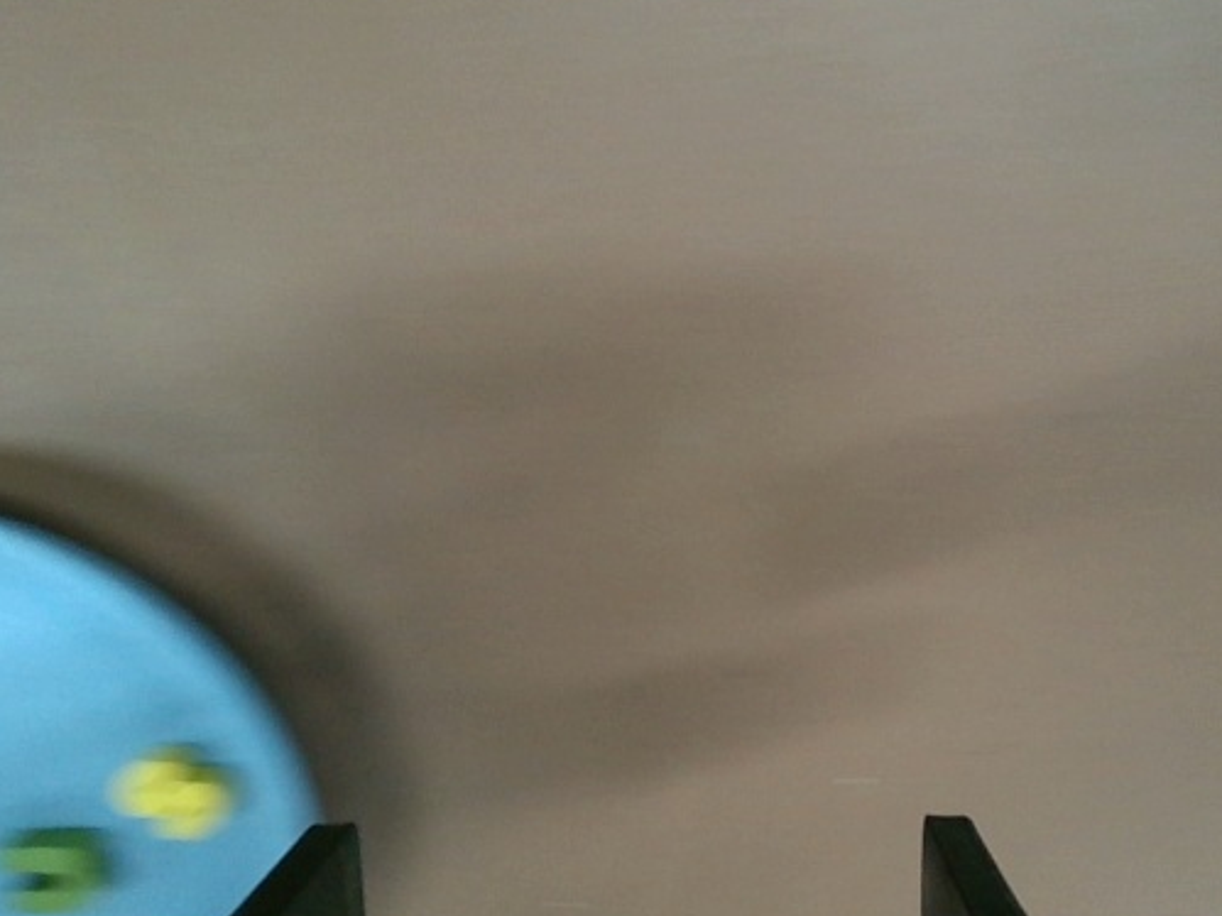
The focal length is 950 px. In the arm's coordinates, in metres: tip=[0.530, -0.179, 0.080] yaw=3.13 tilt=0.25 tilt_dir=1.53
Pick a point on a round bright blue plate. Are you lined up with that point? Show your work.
Round bright blue plate: at (15, 647)
Where the gripper would land: (670, 604)
Gap right in the picture ≈ -0.172 m
Gap up in the picture ≈ -0.007 m
Picture right, in the arm's axes = (cos(yaw), sin(yaw)) = (cos(3.13), sin(3.13)) = (-1.000, 0.012)
Picture up, in the arm's axes = (-sin(yaw), cos(yaw)) = (-0.012, -1.000)
Move = gap right * picture right + gap up * picture up = -0.172 * (-1.000, 0.012) + (-0.007) * (-0.012, -1.000) = (0.172, 0.005) m
New position = tip + move = (0.530, -0.179) + (0.172, 0.005) = (0.702, -0.174) m
Length of the move = sqrt(0.172^2 + 0.005^2) = 0.172 m
Lined up (within 0.02 m)? 0.172 >= 0.02, so no
